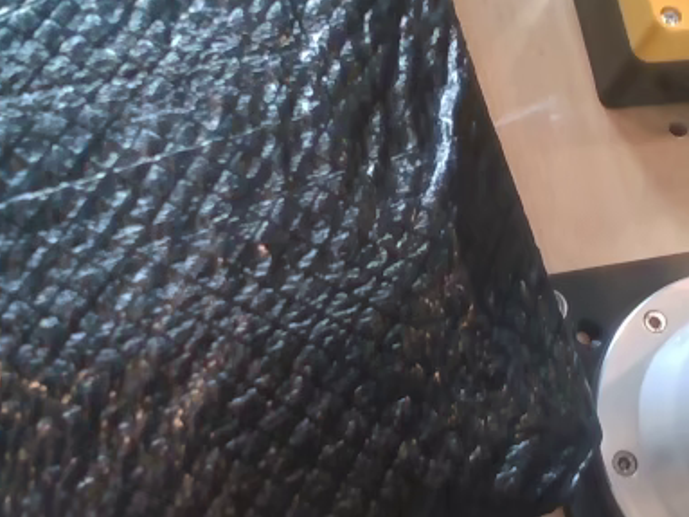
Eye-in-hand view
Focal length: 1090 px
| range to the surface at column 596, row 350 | 396 mm |
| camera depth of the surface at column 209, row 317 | 284 mm |
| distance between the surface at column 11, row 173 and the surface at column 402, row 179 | 107 mm |
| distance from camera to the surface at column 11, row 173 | 297 mm |
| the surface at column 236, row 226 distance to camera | 298 mm |
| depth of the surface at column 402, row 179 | 314 mm |
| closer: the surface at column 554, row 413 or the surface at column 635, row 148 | The surface at column 554, row 413 |
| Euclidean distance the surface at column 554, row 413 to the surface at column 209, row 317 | 96 mm |
